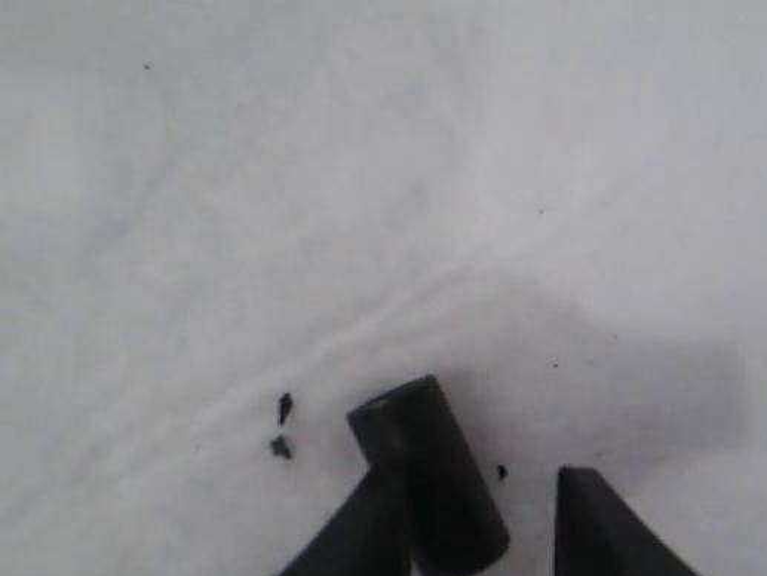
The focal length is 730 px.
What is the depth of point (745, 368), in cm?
15.8
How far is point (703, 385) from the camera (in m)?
0.155
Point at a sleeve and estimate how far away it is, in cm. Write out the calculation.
Pixel: (430, 477)
Edges: (389, 392), (474, 574)
Size in pixels = √((474 - 389)² + (574 - 392)²) = 201 px
Actual size ≈ 3.5 cm
Depth = focal length × actual size / size in pixels = 730 × 3.5 / 201 = 12.7 cm
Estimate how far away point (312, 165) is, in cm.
13.9
